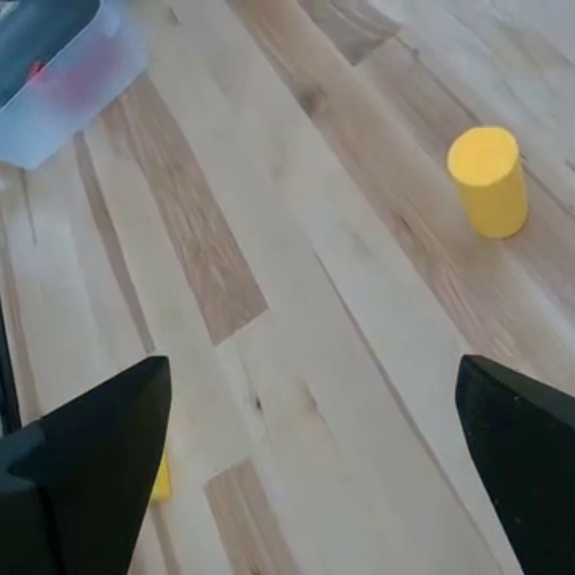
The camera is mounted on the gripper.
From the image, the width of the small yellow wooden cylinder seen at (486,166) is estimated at 1.1 inches.
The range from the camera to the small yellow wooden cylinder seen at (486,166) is 8.9 inches.
